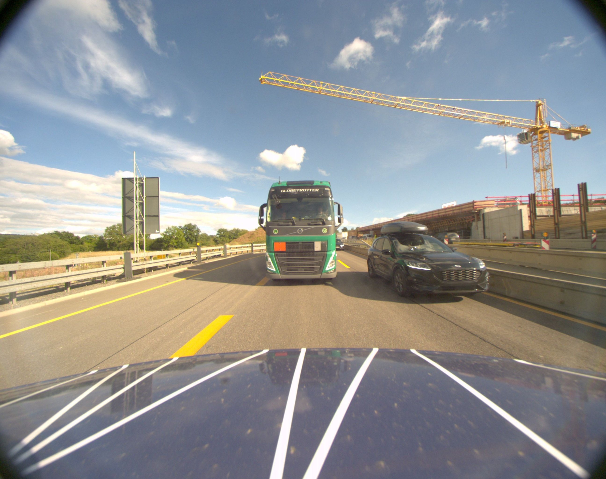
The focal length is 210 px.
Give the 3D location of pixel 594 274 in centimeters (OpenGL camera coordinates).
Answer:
(903, -102, -662)

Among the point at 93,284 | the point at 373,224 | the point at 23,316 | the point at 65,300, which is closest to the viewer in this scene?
the point at 23,316

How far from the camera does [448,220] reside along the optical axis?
42.2m

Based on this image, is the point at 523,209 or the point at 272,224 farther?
the point at 523,209

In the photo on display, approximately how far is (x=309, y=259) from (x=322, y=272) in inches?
31.0

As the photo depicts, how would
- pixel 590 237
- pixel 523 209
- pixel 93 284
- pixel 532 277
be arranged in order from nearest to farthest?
pixel 532 277
pixel 93 284
pixel 590 237
pixel 523 209

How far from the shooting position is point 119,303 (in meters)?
6.33

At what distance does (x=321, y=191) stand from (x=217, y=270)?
8.52 metres

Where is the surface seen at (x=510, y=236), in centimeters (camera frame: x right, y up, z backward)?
(2545, 66, -2621)

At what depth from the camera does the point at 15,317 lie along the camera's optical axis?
16.7 feet

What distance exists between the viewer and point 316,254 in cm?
728

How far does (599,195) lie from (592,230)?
17.8m

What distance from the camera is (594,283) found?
21.7ft

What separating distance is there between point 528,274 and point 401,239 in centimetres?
557

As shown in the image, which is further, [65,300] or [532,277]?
[532,277]

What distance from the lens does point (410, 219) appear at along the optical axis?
48128mm

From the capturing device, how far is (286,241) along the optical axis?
686 centimetres

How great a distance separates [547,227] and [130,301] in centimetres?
3377

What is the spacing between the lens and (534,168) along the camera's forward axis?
158 feet

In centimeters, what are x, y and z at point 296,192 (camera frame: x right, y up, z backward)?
(-25, 164, -700)

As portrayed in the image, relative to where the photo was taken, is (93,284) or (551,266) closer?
(551,266)

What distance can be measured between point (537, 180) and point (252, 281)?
68.1 metres

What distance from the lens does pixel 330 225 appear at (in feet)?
24.4
